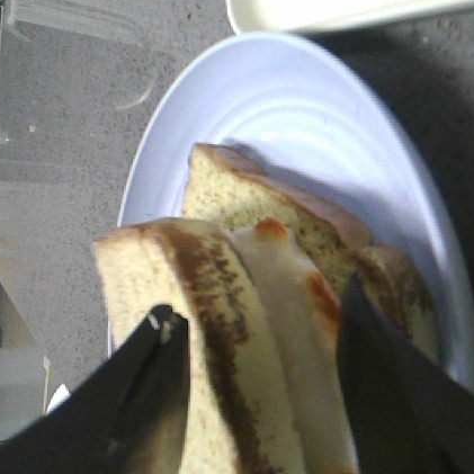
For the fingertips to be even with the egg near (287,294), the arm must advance 3.6 cm.
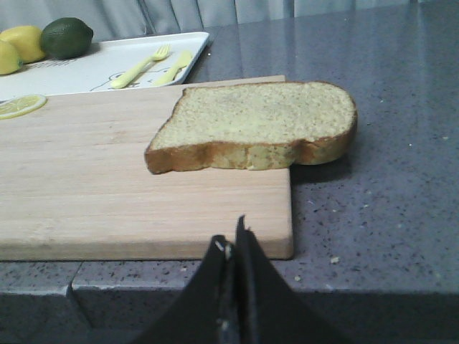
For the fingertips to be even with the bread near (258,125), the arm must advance 15.0 cm.
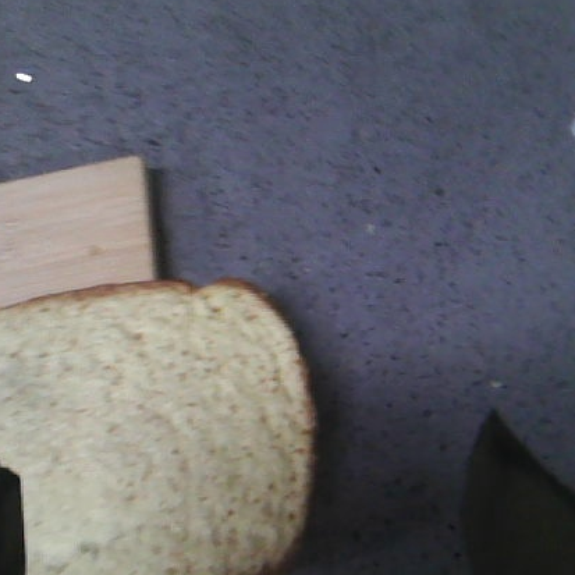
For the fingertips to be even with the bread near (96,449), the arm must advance 9.8 cm.
